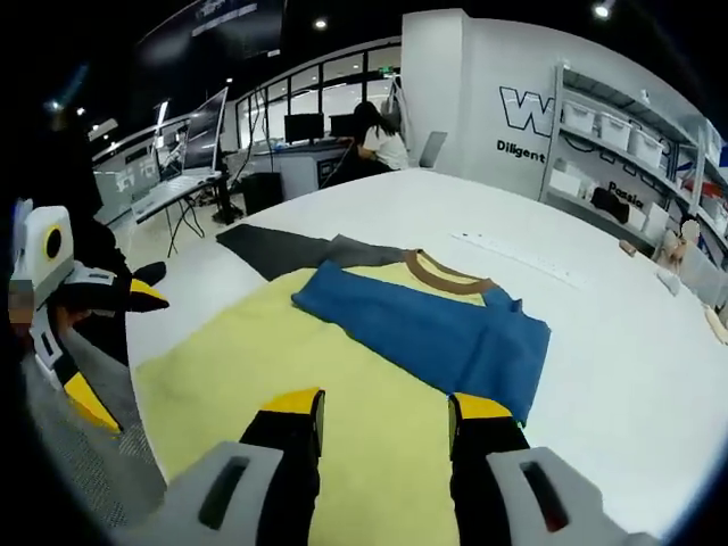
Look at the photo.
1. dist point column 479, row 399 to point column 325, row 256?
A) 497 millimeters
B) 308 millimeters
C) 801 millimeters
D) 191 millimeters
B
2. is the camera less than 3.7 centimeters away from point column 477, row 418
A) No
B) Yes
A
